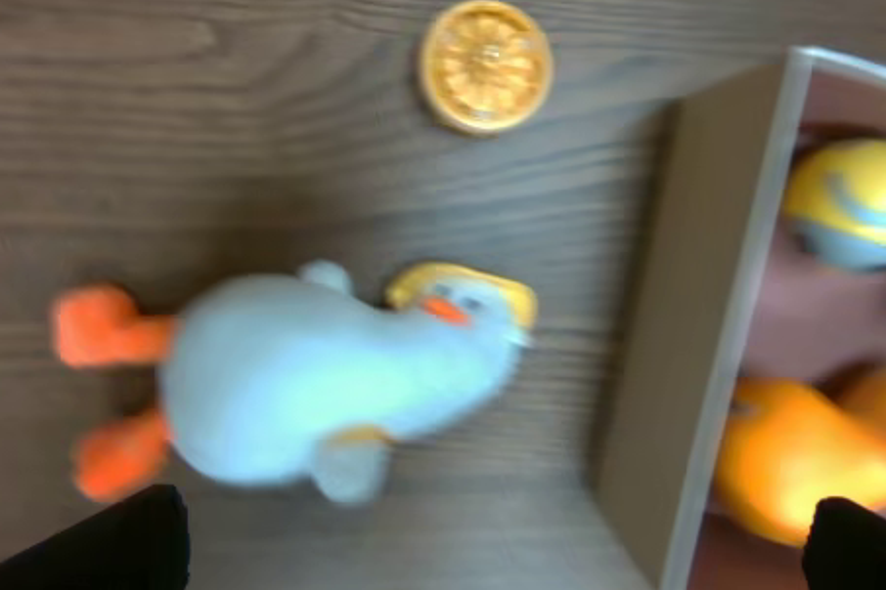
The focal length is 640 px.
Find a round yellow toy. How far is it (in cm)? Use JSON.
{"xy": [865, 196], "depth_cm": 24.8}
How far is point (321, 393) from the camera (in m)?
0.21
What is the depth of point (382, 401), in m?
0.22
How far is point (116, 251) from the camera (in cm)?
25.9
